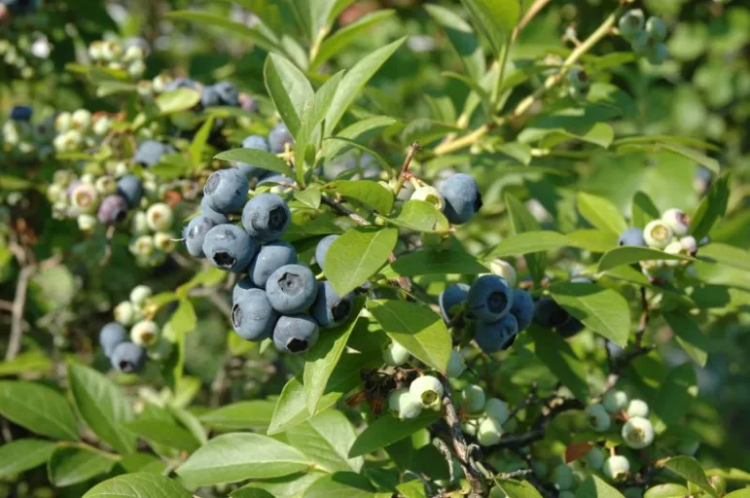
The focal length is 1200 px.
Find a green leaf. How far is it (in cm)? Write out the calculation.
Location: (240, 460)
Endpoints: (177, 468), (303, 454)
Size in the image = √((303 - 177)² + (468 - 454)²) = 127 px
Physical size ≈ 4.4 cm
Distance from the camera = focal length · physical size / size in the image = 1200 · 4.4 / 127 = 41.6 cm
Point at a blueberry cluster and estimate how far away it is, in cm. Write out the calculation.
Location: (264, 265)
Endpoints: (207, 181), (314, 344)
Size in the image = √((314 - 207)² + (344 - 181)²) = 195 px
Physical size ≈ 5.8 cm
Distance from the camera = focal length · physical size / size in the image = 1200 · 5.8 / 195 = 35.7 cm
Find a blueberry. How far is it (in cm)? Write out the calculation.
Location: (229, 247)
Endpoints: (205, 234), (252, 260)
Size in the image = √((252 - 205)² + (260 - 234)²) = 54 px
Physical size ≈ 1.6 cm
Distance from the camera = focal length · physical size / size in the image = 1200 · 1.6 / 54 = 35.6 cm
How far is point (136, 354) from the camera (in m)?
0.501
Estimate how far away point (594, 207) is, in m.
0.487
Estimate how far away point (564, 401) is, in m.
0.445
